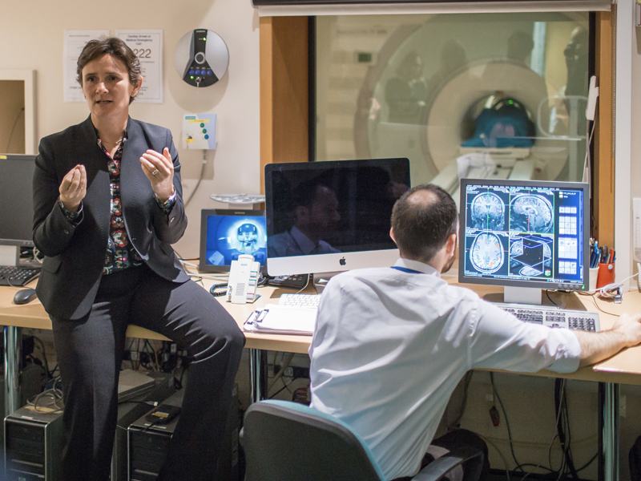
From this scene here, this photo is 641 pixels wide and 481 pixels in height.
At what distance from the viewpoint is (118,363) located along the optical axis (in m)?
1.73

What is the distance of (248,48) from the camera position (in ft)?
8.00

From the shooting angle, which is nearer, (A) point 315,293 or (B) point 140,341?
(A) point 315,293

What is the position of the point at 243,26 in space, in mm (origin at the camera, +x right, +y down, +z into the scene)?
(-327, -913, 2434)

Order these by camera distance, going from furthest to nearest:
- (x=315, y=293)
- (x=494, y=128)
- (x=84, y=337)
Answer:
(x=494, y=128) → (x=315, y=293) → (x=84, y=337)

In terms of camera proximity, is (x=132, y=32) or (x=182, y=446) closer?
(x=182, y=446)

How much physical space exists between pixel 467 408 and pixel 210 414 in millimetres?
1144

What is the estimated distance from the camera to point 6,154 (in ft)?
7.51

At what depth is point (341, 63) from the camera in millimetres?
2611

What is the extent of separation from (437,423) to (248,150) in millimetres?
1575

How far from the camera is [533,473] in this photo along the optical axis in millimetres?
2277

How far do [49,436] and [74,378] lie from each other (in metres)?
0.32

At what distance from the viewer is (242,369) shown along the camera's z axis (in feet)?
8.47

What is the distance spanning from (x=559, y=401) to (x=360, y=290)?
1420mm

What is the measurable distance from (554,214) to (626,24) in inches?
31.3

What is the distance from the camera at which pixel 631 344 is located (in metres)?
1.52

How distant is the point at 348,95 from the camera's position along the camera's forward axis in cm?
261

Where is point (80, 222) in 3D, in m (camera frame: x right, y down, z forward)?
(-0.71, -0.05, 1.69)

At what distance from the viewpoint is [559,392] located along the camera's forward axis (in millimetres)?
2227

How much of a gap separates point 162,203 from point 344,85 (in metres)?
1.18

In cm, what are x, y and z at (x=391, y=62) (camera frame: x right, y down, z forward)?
(32, -79, 255)

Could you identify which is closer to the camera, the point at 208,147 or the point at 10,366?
the point at 10,366

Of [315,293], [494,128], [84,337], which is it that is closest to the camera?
[84,337]
